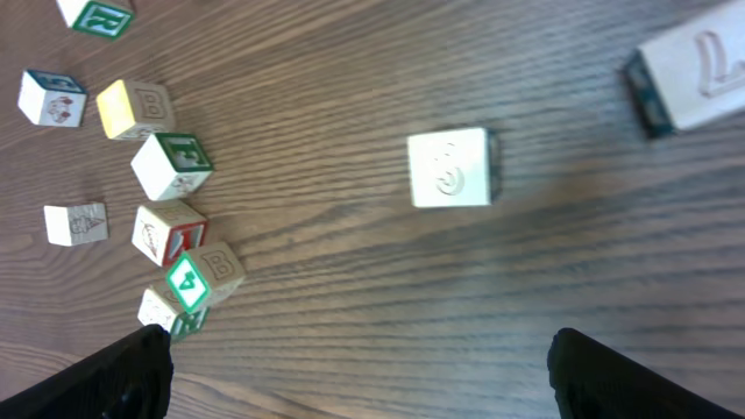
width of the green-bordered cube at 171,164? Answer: 41 millimeters
